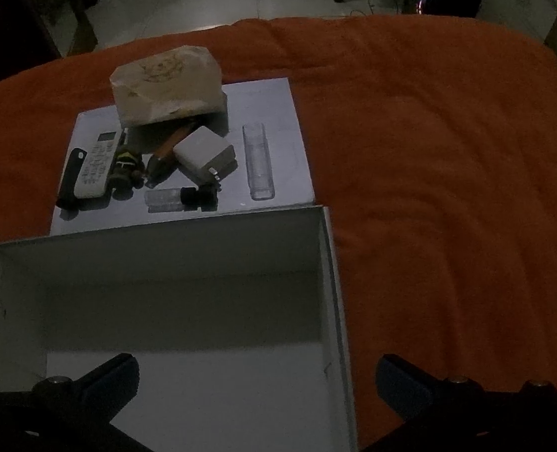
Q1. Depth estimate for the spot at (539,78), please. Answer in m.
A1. Approx. 0.607 meters.

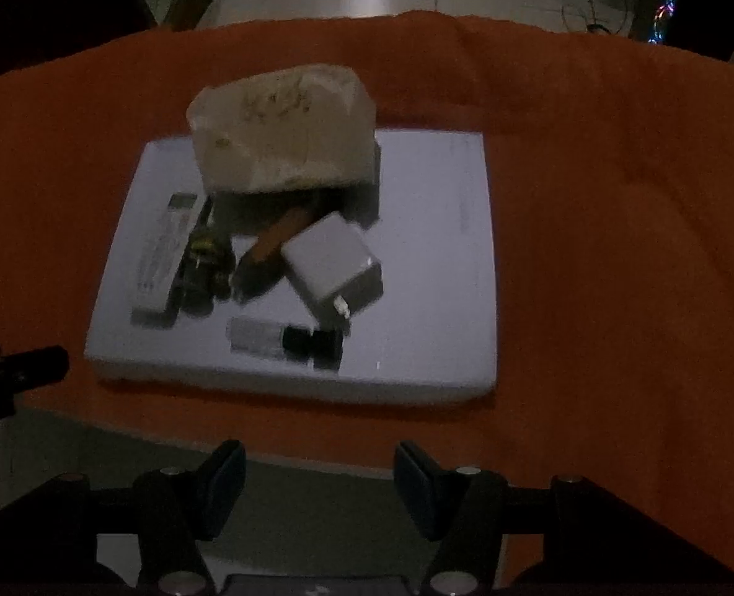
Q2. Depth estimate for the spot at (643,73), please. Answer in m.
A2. Approx. 0.492 meters.

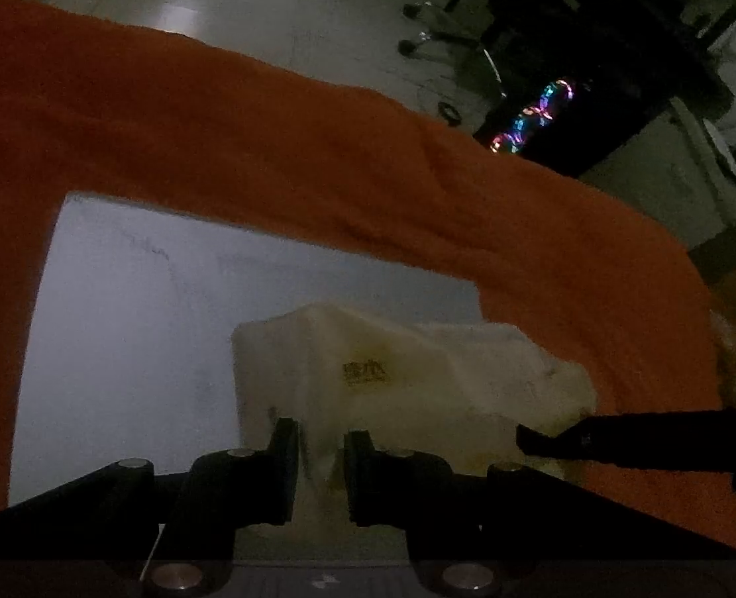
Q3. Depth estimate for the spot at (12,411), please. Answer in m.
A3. Approx. 0.241 meters.

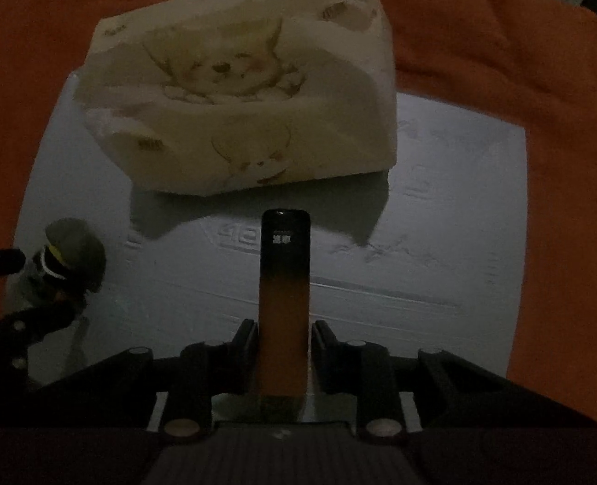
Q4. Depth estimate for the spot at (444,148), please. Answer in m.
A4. Approx. 0.218 meters.

